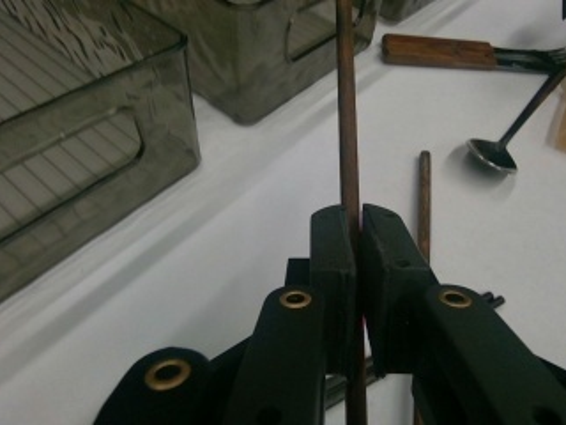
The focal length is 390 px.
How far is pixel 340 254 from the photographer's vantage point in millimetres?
84

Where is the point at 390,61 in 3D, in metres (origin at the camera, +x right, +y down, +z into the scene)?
(0.085, -0.120, 0.297)

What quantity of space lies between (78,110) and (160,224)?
0.07m

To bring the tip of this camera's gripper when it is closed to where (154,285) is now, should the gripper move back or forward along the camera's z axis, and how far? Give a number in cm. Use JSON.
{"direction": "forward", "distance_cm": 7.4}

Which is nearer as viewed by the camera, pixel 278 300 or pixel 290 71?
pixel 278 300

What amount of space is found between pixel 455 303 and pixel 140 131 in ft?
0.51

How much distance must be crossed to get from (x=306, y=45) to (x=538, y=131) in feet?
0.60

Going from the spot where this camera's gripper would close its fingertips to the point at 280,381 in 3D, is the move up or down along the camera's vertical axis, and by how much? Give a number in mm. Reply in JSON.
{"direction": "down", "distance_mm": 16}

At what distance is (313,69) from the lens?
0.875 ft

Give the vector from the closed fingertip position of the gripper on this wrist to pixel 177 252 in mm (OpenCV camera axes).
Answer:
(-72, 12, 84)

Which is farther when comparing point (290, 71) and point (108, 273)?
point (290, 71)

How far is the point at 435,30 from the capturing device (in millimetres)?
340

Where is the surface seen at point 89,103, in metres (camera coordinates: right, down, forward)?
(-0.072, -0.041, 0.149)

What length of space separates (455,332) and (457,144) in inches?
8.84

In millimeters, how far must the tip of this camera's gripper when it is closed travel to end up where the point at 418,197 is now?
130

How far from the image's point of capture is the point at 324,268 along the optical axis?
0.08m

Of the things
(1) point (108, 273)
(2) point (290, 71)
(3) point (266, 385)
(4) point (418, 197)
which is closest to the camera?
(3) point (266, 385)

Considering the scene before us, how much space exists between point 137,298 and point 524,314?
0.624 feet

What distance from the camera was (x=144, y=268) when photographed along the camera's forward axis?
19.1 centimetres

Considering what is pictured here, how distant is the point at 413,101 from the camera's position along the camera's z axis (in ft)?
0.91

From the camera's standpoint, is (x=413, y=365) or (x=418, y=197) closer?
(x=413, y=365)

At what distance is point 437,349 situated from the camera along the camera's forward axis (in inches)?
2.44

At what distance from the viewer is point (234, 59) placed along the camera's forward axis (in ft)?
0.70

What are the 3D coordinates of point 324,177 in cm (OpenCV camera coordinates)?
(2.5, -2.1, 23.0)

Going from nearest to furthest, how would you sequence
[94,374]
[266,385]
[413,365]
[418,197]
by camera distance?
[266,385] → [413,365] → [94,374] → [418,197]

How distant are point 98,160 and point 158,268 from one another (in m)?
0.08

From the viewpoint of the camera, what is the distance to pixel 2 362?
0.16 meters
